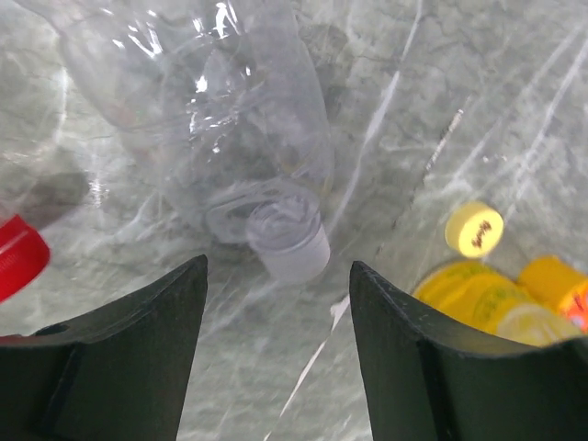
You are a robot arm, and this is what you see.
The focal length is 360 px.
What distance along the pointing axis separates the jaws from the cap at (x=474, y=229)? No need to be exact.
Close to 4 centimeters.
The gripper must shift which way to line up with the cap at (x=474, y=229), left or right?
It's right for the cap at (x=474, y=229).
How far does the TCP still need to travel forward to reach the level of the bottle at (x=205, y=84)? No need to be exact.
Roughly 5 centimeters.
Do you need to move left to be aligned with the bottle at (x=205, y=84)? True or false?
true
